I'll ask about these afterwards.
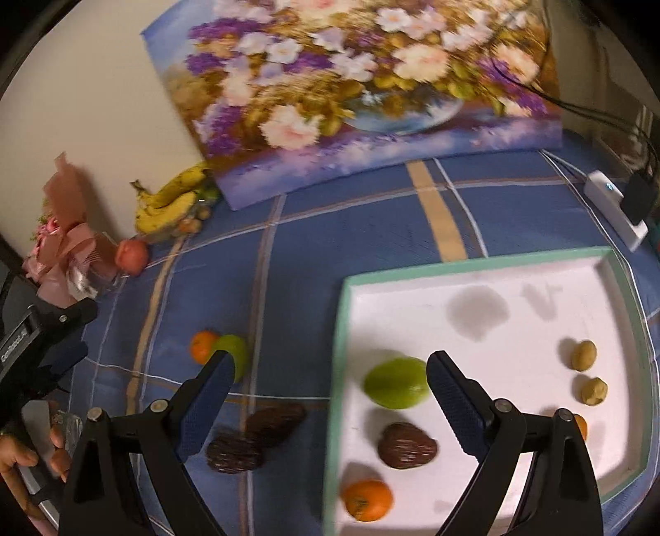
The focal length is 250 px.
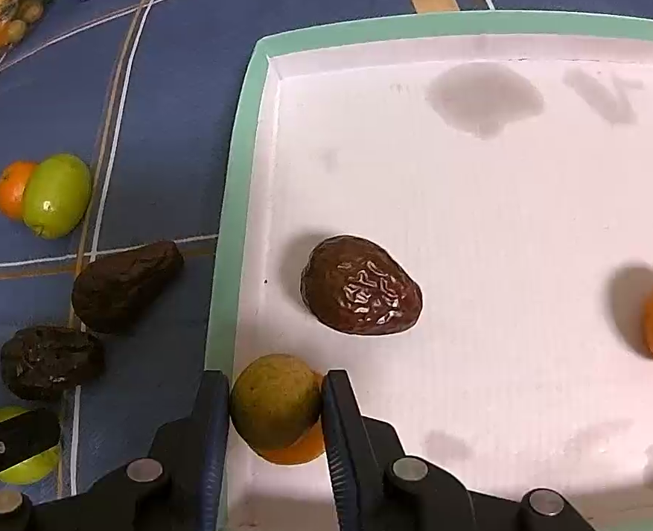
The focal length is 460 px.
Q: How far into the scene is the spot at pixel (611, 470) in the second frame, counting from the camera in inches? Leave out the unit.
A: 5.3
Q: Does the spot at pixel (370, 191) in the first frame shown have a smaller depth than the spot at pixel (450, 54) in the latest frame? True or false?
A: False.
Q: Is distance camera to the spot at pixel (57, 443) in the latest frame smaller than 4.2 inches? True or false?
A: False.
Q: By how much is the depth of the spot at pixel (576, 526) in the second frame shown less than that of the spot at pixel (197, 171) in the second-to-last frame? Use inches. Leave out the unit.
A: 11.4
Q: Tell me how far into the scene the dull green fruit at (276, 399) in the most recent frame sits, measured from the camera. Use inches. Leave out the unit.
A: 4.4
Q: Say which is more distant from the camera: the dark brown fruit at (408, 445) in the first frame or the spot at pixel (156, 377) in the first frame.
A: spot at pixel (156, 377) in the first frame
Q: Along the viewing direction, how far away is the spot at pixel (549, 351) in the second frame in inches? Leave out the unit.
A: 6.2
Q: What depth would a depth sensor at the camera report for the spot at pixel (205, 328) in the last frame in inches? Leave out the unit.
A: 7.5
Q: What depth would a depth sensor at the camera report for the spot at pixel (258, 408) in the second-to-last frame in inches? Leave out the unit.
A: 8.2
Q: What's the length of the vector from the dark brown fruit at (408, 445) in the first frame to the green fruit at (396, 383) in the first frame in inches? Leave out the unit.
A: 1.7
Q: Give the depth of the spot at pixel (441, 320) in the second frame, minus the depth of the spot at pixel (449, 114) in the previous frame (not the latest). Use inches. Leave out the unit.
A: -3.3
